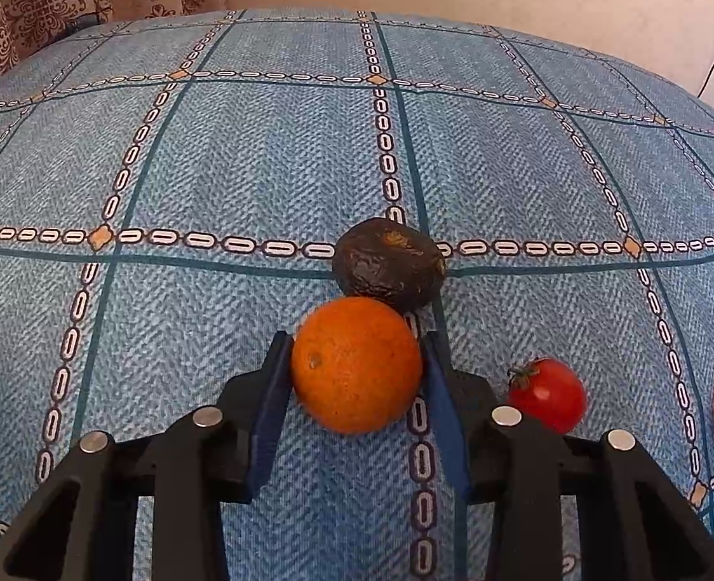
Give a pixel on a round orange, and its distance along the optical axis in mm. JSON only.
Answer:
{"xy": [356, 364], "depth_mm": 98}

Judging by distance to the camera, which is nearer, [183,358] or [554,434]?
[554,434]

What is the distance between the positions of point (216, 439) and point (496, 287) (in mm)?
115

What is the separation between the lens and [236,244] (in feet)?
0.474

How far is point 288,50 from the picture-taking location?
0.231m

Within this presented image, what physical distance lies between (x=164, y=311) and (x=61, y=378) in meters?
0.049

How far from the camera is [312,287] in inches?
5.51

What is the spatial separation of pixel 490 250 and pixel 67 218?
0.188 metres

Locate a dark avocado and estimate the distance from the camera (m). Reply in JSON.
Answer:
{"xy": [388, 262], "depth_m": 0.122}

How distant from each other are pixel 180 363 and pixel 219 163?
0.094 m

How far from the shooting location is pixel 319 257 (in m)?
0.146

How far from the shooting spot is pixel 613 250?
16.1 cm

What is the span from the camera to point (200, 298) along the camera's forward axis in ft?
0.431

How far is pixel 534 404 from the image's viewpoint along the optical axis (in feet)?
0.352

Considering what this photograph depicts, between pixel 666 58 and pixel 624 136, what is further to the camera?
pixel 666 58

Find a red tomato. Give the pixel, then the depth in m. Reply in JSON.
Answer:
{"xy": [547, 394], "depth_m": 0.107}

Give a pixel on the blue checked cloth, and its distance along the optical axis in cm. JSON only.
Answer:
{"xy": [243, 159], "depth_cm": 16.7}

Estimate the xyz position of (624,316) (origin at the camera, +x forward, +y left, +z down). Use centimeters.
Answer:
(14.3, -11.7, 1.5)

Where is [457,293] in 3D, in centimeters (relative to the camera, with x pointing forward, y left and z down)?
(14.5, -3.8, 0.2)

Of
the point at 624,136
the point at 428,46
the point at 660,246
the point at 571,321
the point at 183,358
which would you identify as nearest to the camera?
the point at 183,358

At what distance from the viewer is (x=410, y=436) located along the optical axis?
117 mm
